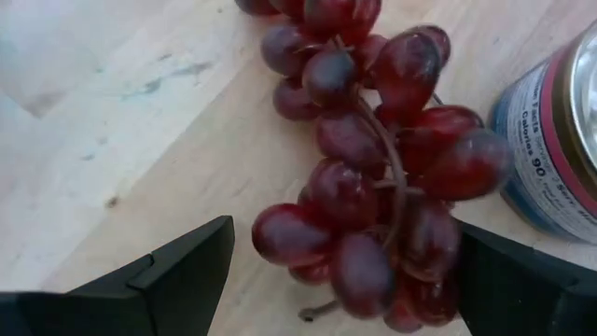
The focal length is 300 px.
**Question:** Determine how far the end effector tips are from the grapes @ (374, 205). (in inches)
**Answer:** roughly 1.0 in

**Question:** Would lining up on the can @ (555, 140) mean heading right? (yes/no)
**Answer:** Yes.

